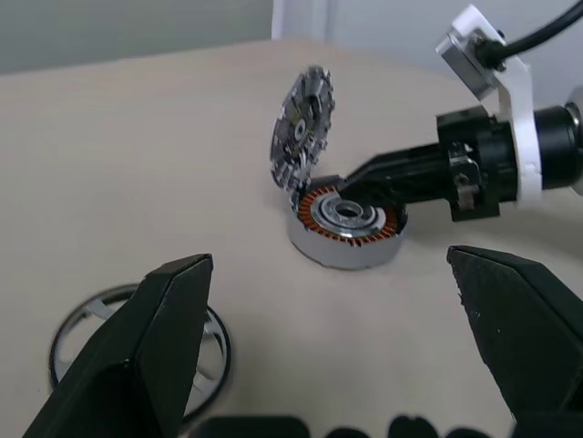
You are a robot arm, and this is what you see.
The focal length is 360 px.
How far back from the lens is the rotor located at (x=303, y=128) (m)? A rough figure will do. Roughly 0.25 meters.
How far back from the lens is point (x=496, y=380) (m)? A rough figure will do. Roughly 0.08 meters.
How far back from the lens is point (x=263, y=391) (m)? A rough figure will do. Roughly 0.17 meters.
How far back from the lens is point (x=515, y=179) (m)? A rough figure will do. Roughly 0.20 meters.
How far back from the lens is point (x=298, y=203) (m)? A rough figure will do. Roughly 0.26 meters.
